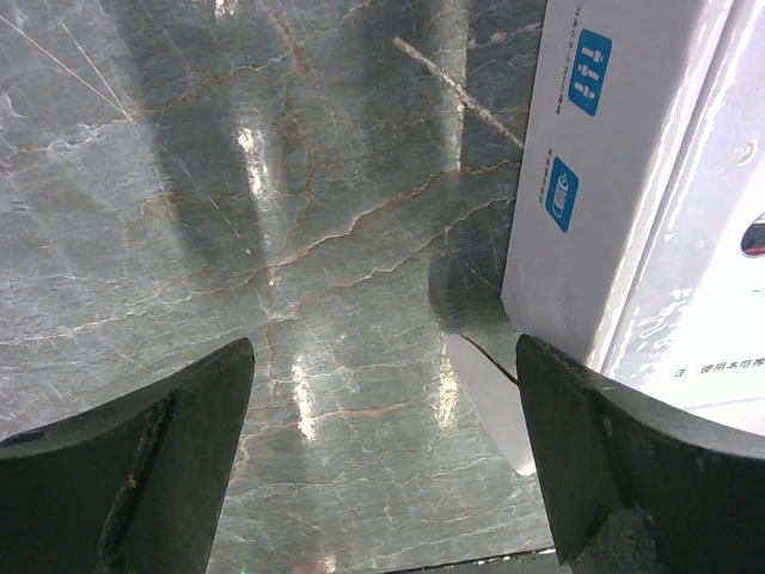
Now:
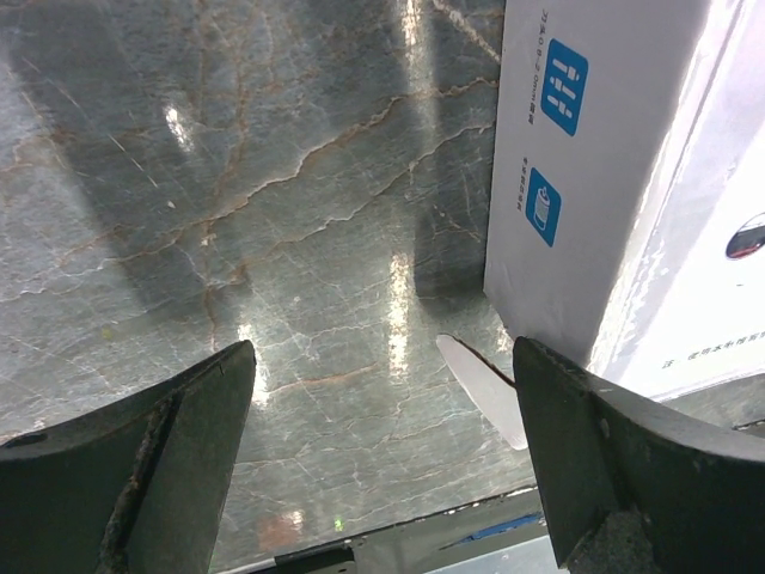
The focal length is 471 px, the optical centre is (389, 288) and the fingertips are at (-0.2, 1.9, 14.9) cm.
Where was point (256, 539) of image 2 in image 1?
[289, 563]
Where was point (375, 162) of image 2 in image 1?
[416, 224]
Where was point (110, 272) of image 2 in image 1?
[195, 302]
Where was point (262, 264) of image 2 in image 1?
[316, 304]
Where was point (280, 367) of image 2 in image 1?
[324, 396]
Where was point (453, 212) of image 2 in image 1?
[483, 269]
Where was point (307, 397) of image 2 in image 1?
[346, 426]
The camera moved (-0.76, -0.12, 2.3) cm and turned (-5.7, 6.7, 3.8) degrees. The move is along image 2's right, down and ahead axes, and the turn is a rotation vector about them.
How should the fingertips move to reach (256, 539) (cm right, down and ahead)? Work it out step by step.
Same point in image 1: (289, 563)
Lens distortion: small
Corrected for the turn = (289, 563) rotated by (5.7, -6.7, -3.8) degrees = (253, 518)
Disparity in y = 518 - 539 = -21 px
Pixels from centre = 518 - 288 = 230 px
Depth = (focal length * move down - pixels from centre * move ahead) / disparity = (471 * (-0.12) - 230 * 2.3) / (-21) = (-56.52 - 529) / (-21) = -585.52 / (-21) = 27.9 cm
Right of the camera ~ -8.0 cm
Down from the camera ~ 15.1 cm
Offset = (right, down, depth) - fingertips = (-8.0, 15.1, 27.9) - (-0.2, 1.9, 14.9) = (-7.8, 13.2, 13.0) cm
If I closed now, would that point be between the fingertips? no
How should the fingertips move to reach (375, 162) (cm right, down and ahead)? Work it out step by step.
Same point in image 1: (416, 224)
Lens distortion: small
Corrected for the turn = (416, 224) rotated by (5.7, -6.7, -3.8) degrees = (355, 176)
Disparity in x = 355 - 375 = -20 px
Pixels from centre = 355 - 389 = -34 px
Depth = (focal length * move right - pixels from centre * move ahead) / disparity = (471 * (-0.76) - (-34) * 2.3) / (-20) = (-357.96 - (-78.2)) / (-20) = -279.76 / (-20) = 14.0 cm
Right of the camera = (x - centre x) * depth / focal length = (375 - 389) * 14.0 / 471 = -0.4 cm
Down from the camera = (y - centre y) * depth / focal length = (162 - 288) * 14.0 / 471 = -3.7 cm
Offset = (right, down, depth) - fingertips = (-0.4, -3.7, 14.0) - (-0.2, 1.9, 14.9) = (-0.2, -5.6, -0.9) cm
If I closed now, would that point be between the fingertips? no
